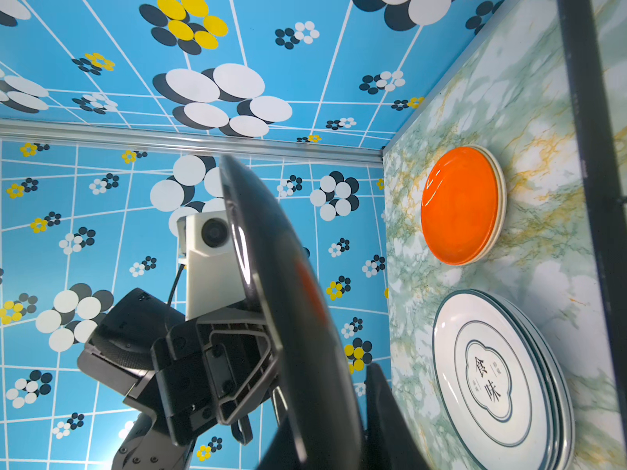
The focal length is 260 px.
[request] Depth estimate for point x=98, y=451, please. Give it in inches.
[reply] 24.5 in
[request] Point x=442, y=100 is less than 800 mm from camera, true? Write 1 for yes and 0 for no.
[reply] 1
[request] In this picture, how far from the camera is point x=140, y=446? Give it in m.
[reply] 0.241 m
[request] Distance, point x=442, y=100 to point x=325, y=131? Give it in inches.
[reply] 11.7 in
